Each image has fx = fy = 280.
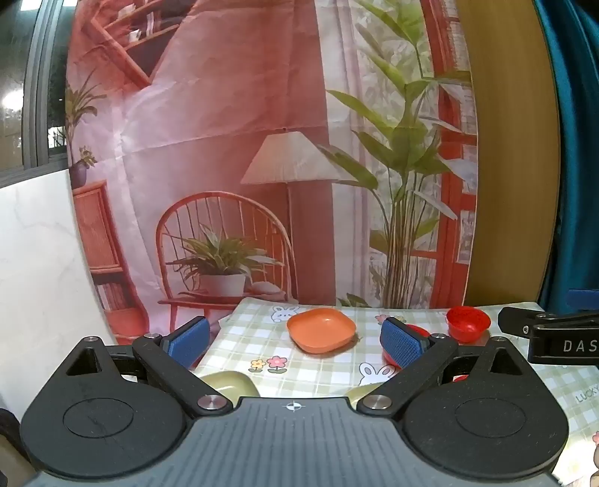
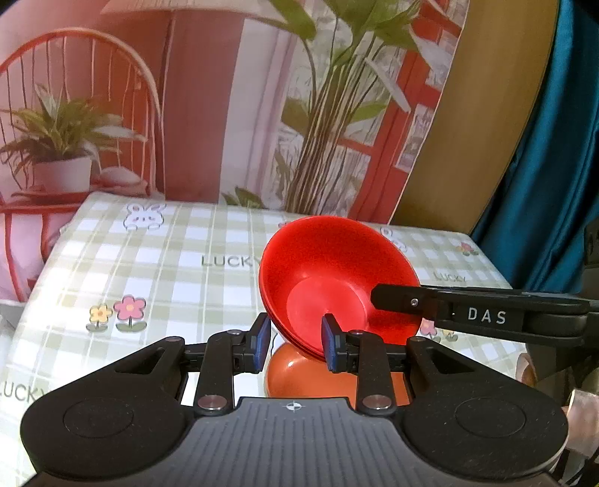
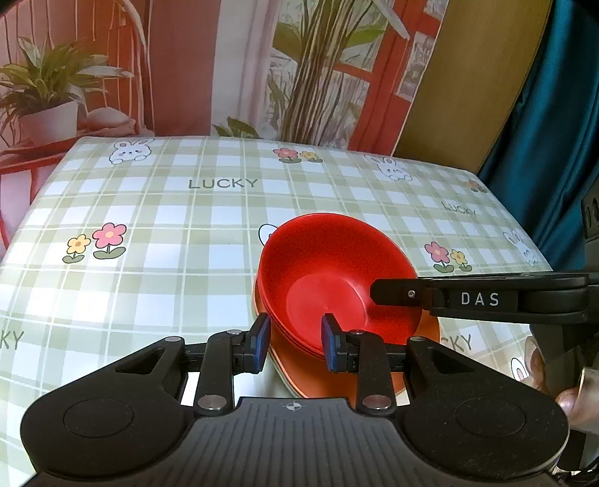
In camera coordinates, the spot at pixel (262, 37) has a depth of 35 cm.
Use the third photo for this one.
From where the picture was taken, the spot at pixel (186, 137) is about 44 cm away.
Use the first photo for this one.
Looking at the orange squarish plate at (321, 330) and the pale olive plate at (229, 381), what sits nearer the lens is the pale olive plate.
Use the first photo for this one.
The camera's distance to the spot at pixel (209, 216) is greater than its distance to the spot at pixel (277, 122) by 11 cm.
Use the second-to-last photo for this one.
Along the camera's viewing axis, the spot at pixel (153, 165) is 46 cm out.
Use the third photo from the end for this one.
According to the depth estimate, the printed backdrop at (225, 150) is 65 cm from the camera.
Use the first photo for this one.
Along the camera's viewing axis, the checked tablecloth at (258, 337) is 64 cm out.
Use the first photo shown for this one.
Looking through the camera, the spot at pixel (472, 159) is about 58 cm away.
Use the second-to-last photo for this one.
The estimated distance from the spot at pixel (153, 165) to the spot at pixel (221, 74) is 21 cm.
